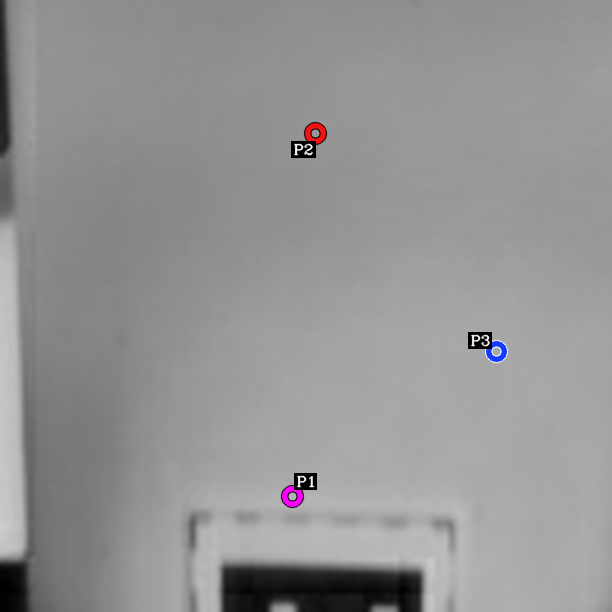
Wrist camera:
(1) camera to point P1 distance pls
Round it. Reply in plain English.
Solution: Relative to the camera, point P1 sits at a depth of 3 inches.
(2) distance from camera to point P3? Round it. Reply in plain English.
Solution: Point P3 is at a depth of 3 inches.
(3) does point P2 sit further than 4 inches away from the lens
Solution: no
